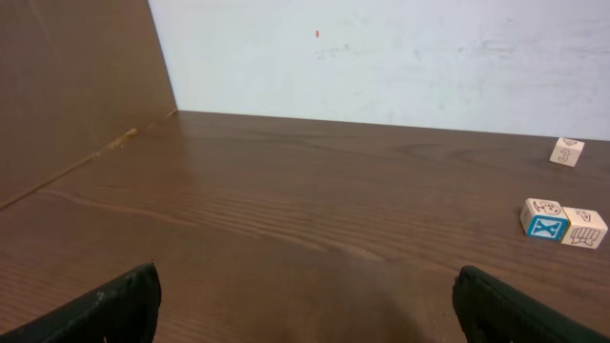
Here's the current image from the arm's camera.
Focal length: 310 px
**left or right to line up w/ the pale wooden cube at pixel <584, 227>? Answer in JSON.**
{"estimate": "right"}

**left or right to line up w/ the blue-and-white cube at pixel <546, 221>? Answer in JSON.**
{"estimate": "right"}

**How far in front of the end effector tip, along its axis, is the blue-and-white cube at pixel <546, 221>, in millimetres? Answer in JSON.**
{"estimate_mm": 193}

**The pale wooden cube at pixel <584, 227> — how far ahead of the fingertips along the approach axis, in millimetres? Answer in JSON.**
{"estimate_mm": 177}

